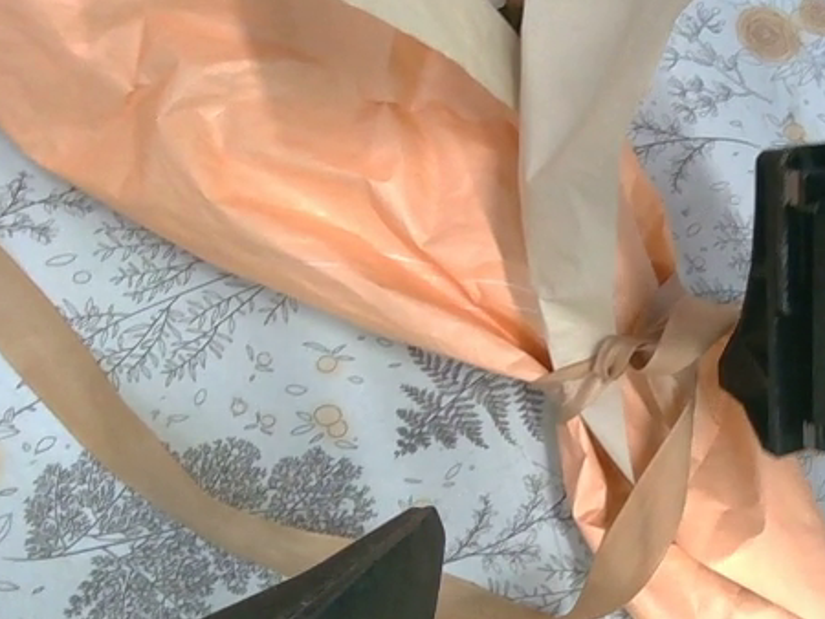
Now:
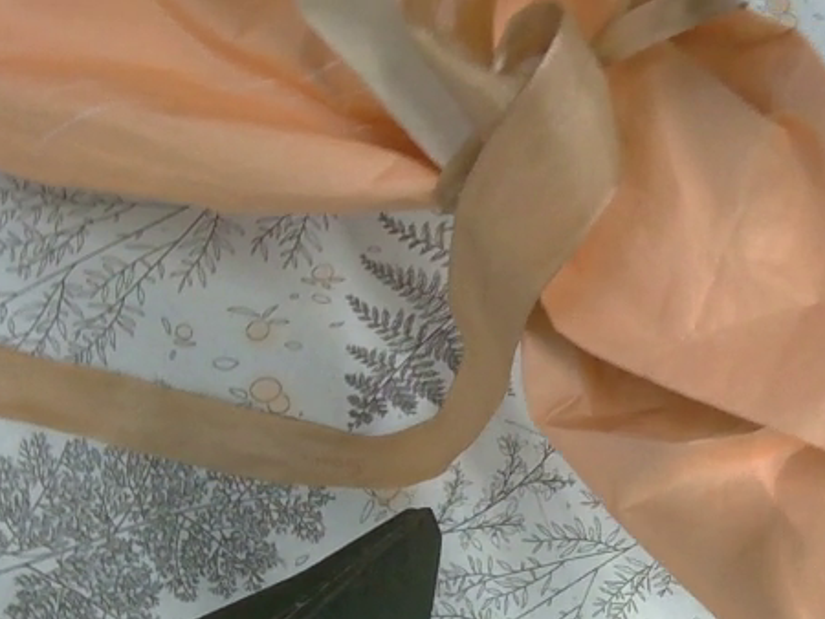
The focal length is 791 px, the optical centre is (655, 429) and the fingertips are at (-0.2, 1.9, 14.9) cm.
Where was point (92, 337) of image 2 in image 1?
[186, 357]
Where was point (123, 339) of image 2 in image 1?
[212, 361]
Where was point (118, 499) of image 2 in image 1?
[189, 498]
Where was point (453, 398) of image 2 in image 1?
[491, 438]
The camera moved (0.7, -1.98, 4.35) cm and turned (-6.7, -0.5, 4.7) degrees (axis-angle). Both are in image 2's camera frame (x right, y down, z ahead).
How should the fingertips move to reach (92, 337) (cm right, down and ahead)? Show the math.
In image 1: (186, 357)
Lens distortion: small
Corrected for the turn = (186, 357) rotated by (6.7, 0.5, -4.7) degrees = (180, 302)
Parallax in x = 180 − 92 = 88 px
Pixels from centre = 180 − 655 = -475 px
Depth = (focal length × move right − pixels from centre × move ahead) / parallax = (791 × 0.7 − (-475) × 4.35) / 88 = (553.7 − (-2066.25)) / 88 = 2619.95 / 88 = 29.8 cm
Right of the camera ≈ -21.5 cm
Down from the camera ≈ -3.5 cm
Offset = (right, down, depth) − fingertips = (-21.5, -3.5, 29.8) − (-0.2, 1.9, 14.9) = (-21.3, -5.4, 14.9) cm
Would the fingertips close on that exact spot? no
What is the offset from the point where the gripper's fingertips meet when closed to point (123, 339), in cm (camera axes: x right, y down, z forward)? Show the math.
In image 1: (212, 361)
Lens distortion: small
Corrected for the turn = (212, 361) rotated by (6.7, 0.5, -4.7) degrees = (207, 304)
Parallax in x = 207 − 123 = 84 px
Pixels from centre = 207 − 655 = -448 px
Depth = (focal length × move right − pixels from centre × move ahead) / parallax = (791 × 0.7 − (-448) × 4.35) / 84 = (553.7 − (-1948.8)) / 84 = 2502.5 / 84 = 29.8 cm
Right of the camera ≈ -20.3 cm
Down from the camera ≈ -3.4 cm
Offset = (right, down, depth) − fingertips = (-20.3, -3.4, 29.8) − (-0.2, 1.9, 14.9) = (-20.1, -5.3, 14.9) cm
Would the fingertips close on that exact spot? no
